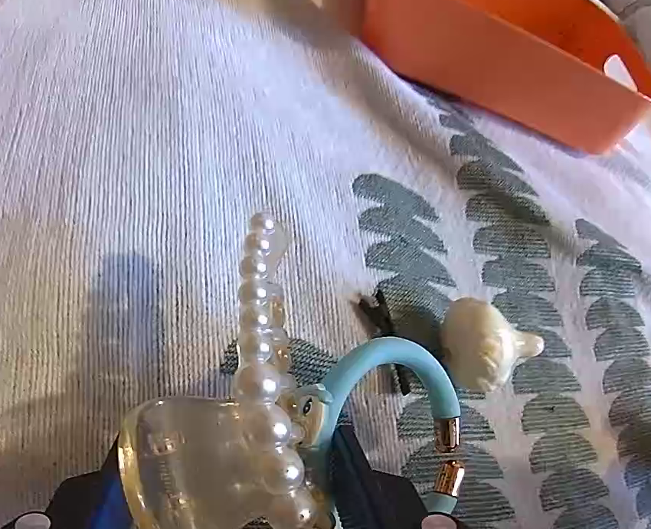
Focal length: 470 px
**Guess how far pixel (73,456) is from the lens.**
11.2 cm.

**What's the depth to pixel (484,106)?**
26.3 cm.

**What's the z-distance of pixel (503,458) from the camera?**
16.6 cm.

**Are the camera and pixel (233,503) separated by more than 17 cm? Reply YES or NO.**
NO.

